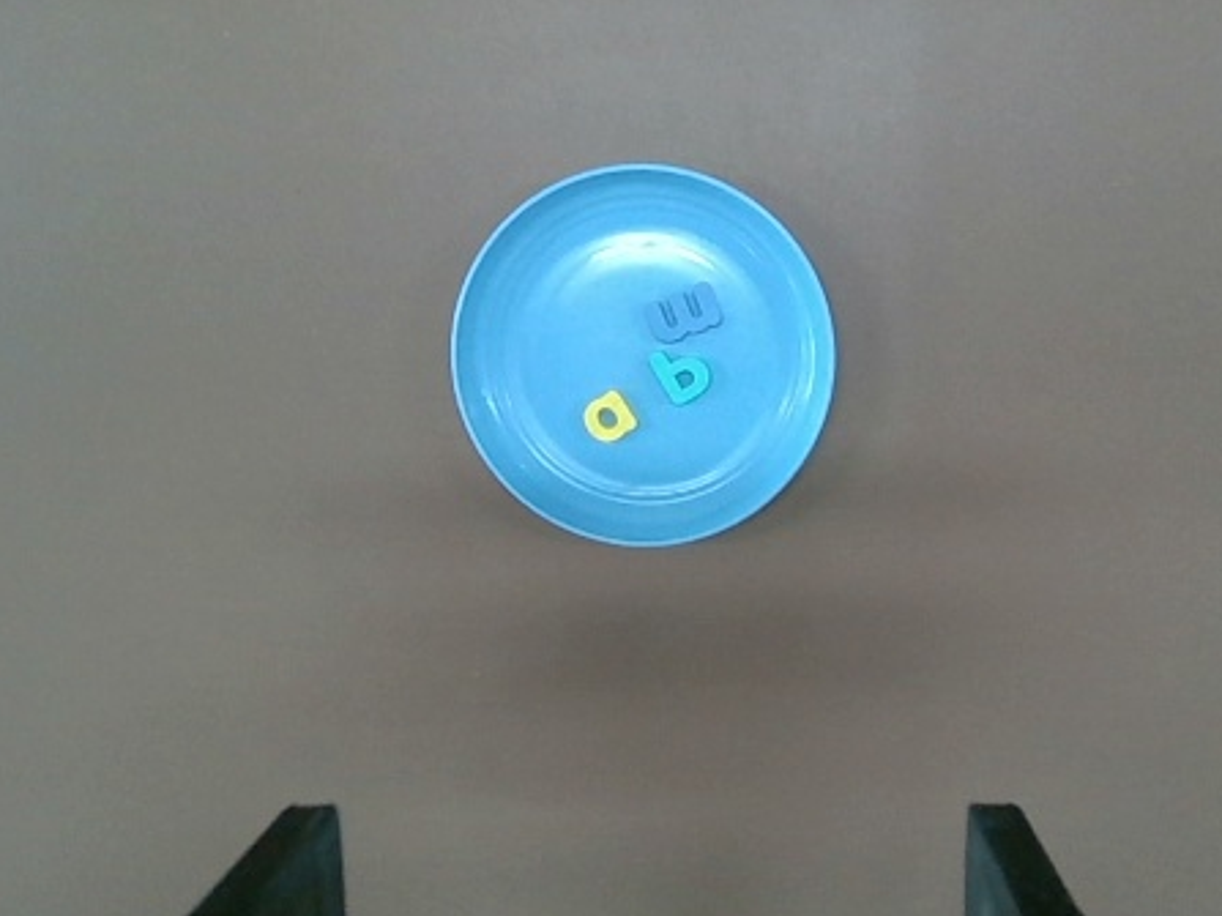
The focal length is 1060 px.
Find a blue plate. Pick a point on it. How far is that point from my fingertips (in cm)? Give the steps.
Where the fingertips would meet: at (658, 828), depth ≈ 16.4 cm
Blue plate: at (646, 348), depth ≈ 56.2 cm
Ahead = object depth - fingertip depth = 56.2 - 16.4 = 39.8 cm
Right of the fingertips ≈ -3.1 cm
Down from the fingertips ≈ -10.4 cm
Total distance = √(ahead² + right² + down²) = √(39.8² + (-3.1)² + (-10.4)²) = 41.3 cm
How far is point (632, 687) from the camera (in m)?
0.602
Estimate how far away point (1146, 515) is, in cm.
58.5
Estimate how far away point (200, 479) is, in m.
0.581
